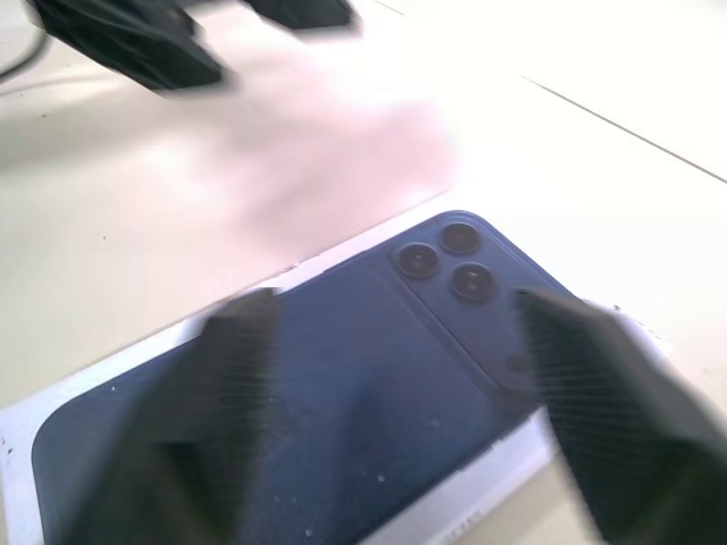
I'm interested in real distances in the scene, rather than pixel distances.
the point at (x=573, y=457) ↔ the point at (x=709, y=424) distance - 2.0 cm
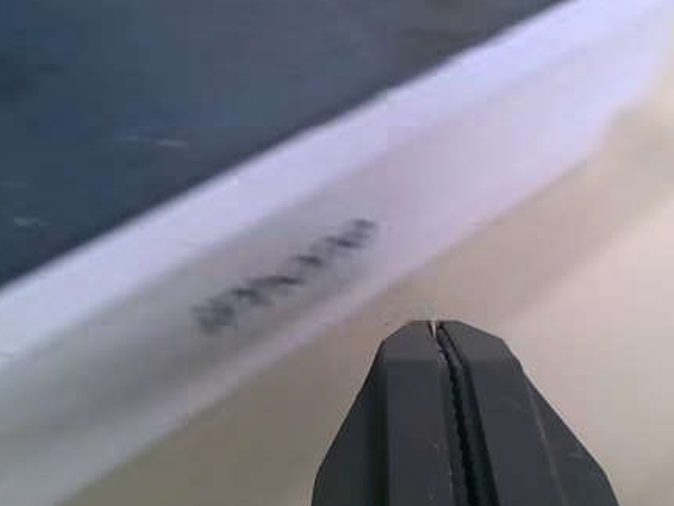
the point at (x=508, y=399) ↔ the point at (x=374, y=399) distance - 1.6 cm
